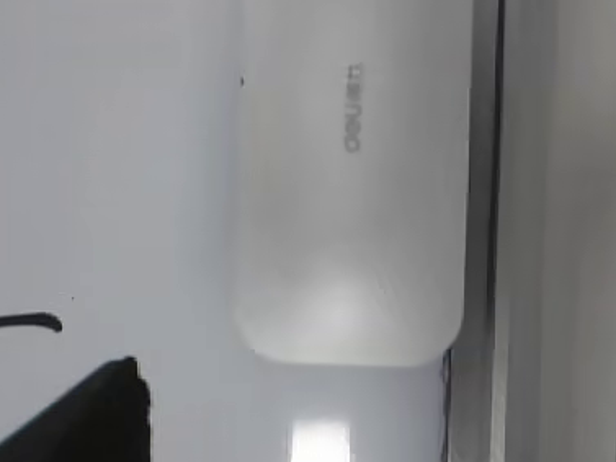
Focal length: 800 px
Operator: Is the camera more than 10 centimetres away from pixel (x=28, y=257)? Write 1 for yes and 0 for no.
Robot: 1
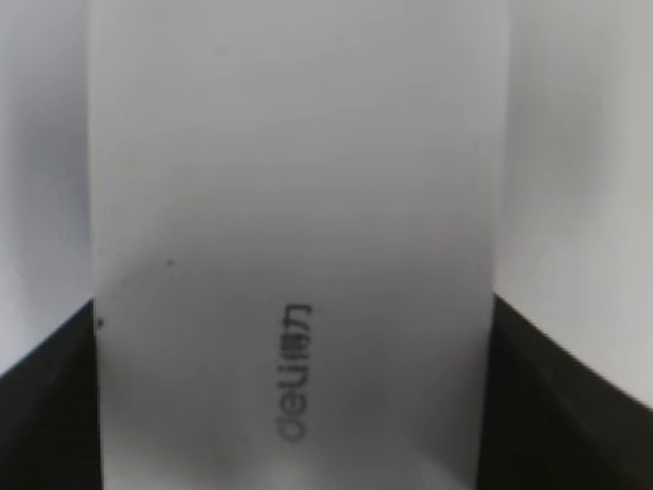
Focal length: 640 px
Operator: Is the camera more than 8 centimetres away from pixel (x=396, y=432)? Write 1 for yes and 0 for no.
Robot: 1
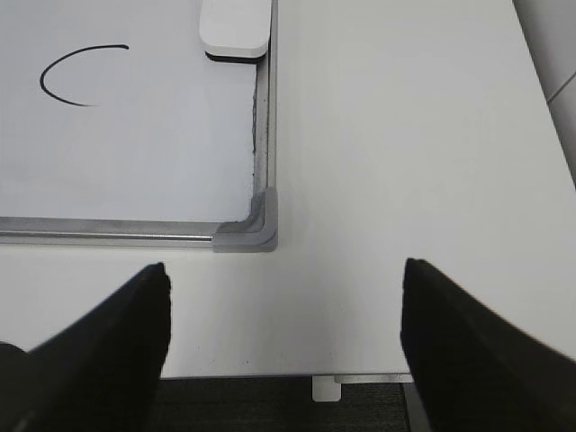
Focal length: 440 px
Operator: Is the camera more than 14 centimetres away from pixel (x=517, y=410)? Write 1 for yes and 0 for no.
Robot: 0
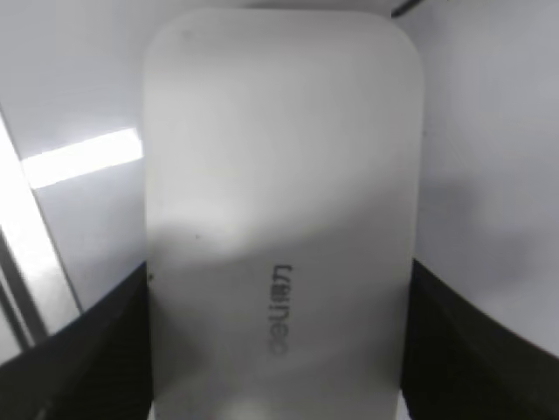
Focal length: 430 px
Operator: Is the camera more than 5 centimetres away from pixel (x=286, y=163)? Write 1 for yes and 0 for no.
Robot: 1
